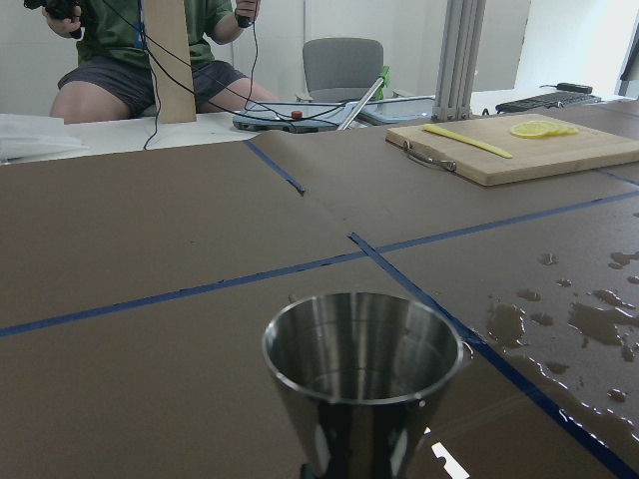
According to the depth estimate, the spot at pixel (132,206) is 0.504 metres from the camera.
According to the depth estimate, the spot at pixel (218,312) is 0.338 metres from the camera.
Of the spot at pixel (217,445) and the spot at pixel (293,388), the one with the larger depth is the spot at pixel (217,445).
